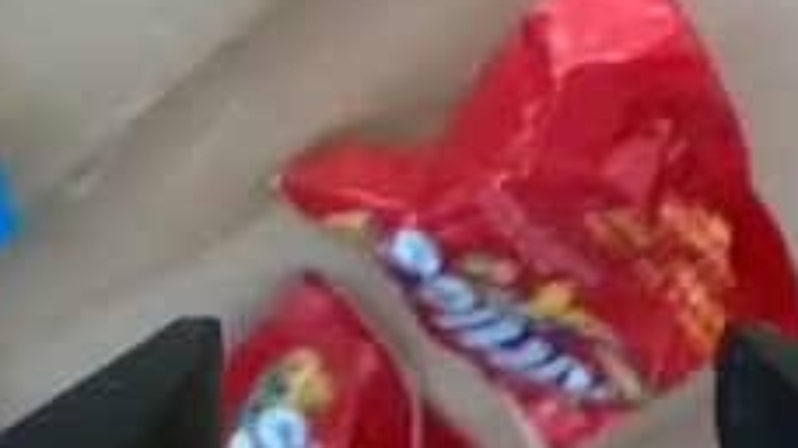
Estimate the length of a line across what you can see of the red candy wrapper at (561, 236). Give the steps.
Real span ≈ 5.3 cm
Opposite edges: (427, 325), (737, 121)
Apparent span = sqrt((737 - 427)^2 + (325 - 121)^2) = 371 px
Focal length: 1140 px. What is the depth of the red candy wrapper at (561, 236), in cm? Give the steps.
Depth = focal length * real span / apparent span = 1140 * 5.3 / 371 = 16.3 cm
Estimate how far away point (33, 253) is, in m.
0.190
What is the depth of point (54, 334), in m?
0.199
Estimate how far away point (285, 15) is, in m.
0.166
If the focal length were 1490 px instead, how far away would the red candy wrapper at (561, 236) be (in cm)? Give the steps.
Depth = focal length * real span / apparent span = 1490 * 5.3 / 371 = 21.3 cm
